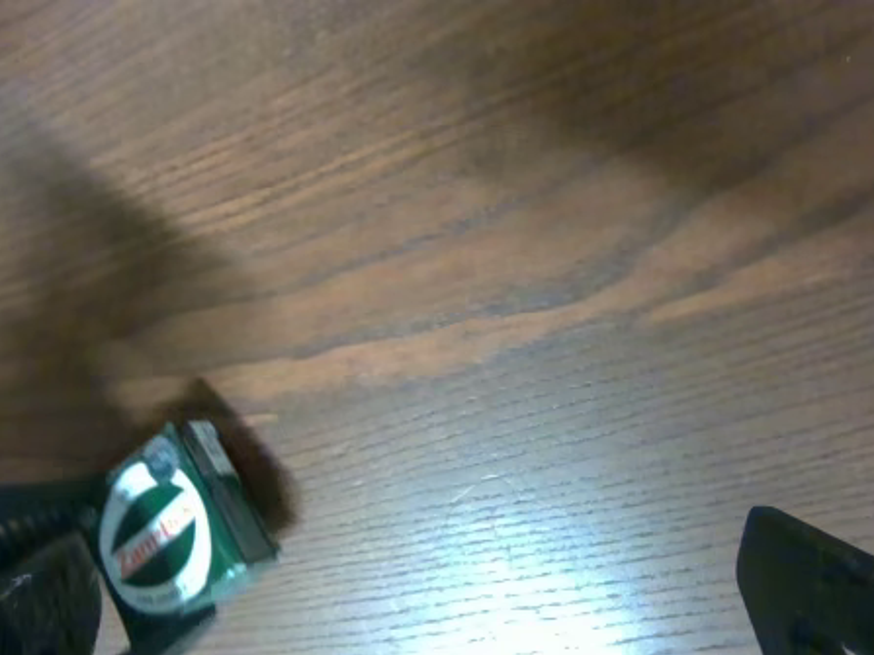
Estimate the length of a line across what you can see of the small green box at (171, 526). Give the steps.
Real size ≈ 6.3 cm
Opposite edges: (134, 454), (211, 603)
Apparent size = √((211 - 134)² + (603 - 454)²) = 168 px
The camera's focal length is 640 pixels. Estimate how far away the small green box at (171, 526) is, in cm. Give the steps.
Depth = focal length · real size / apparent size = 640 · 6.3 / 168 = 24.0 cm
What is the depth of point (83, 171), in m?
0.273
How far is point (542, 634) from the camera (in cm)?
22.4
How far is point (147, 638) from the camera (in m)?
0.225
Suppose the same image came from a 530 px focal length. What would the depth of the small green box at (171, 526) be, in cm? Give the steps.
Depth = focal length · real size / apparent size = 530 · 6.3 / 168 = 19.9 cm
